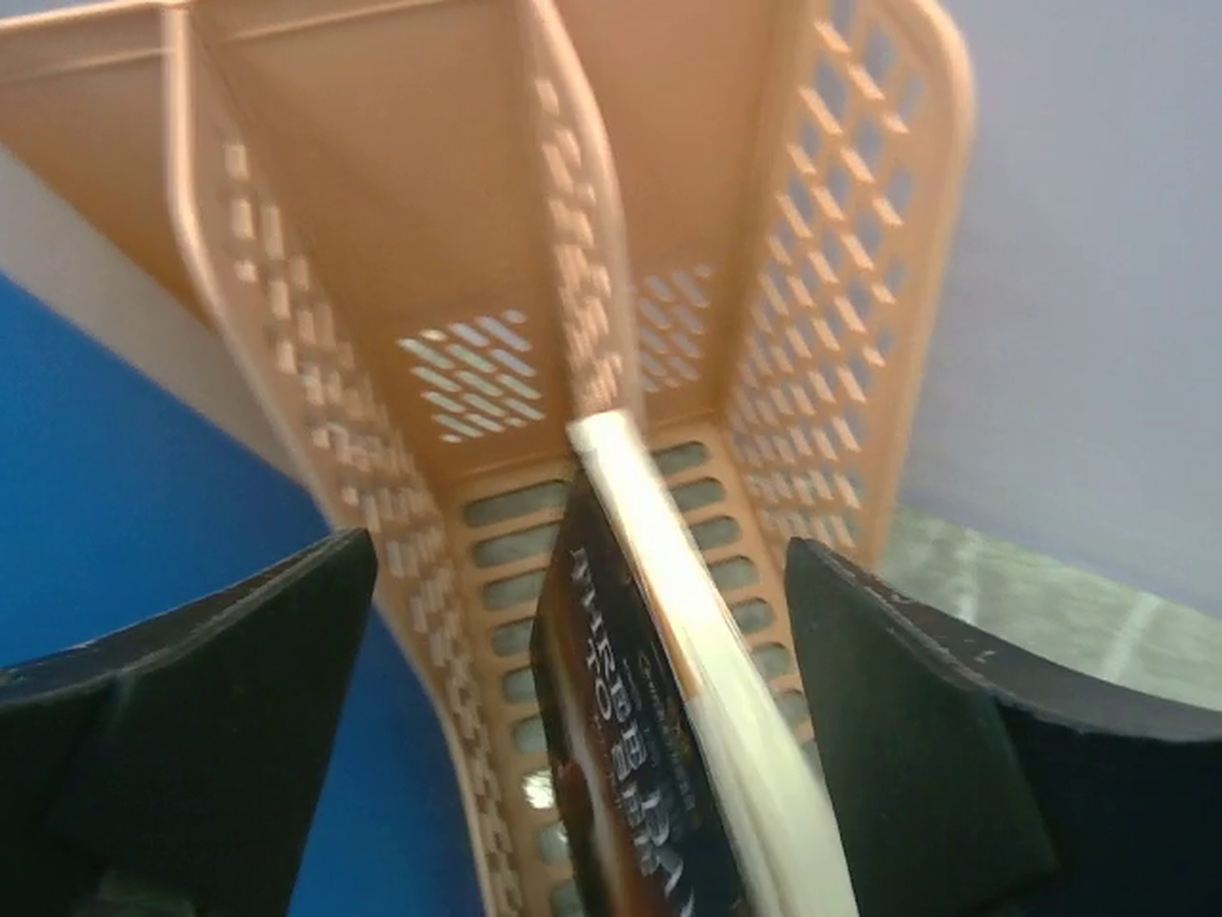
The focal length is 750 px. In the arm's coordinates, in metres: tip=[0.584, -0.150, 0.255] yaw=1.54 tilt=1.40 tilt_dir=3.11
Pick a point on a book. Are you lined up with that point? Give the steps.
Book: at (694, 807)
Where the gripper would land if lowered straight down: (583, 647)
Gap right in the image: about 0.024 m
Gap up in the image: about -0.043 m
Image right, in the arm's axes = (cos(yaw), sin(yaw)) = (cos(1.54), sin(1.54)) = (0.031, 1.000)
Image up, in the arm's axes = (-sin(yaw), cos(yaw)) = (-1.000, 0.031)
Move = gap right * image right + gap up * image up = 0.024 * (0.031, 1.000) + (-0.043) * (-1.000, 0.031) = (0.044, 0.023) m
New position = tip + move = (0.584, -0.150) + (0.044, 0.023) = (0.628, -0.127) m
Length of the move = sqrt(0.044^2 + 0.023^2) = 0.050 m
Lined up (within 0.02 m)? 0.050 >= 0.02, so no
